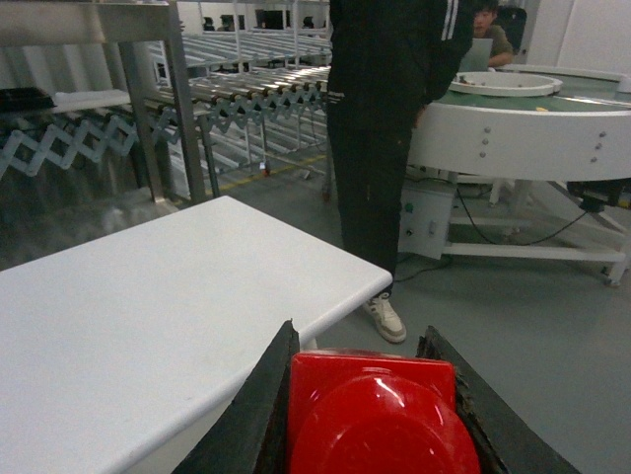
Q: Give the pixel coordinates of a red block.
A: <380, 420>
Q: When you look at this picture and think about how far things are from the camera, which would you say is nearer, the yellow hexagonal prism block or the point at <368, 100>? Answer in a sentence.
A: I can't find the yellow hexagonal prism block in this picture.
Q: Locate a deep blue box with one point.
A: No deep blue box in view, so I can't say.
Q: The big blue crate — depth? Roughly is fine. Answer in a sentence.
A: I can't spot any big blue crate.
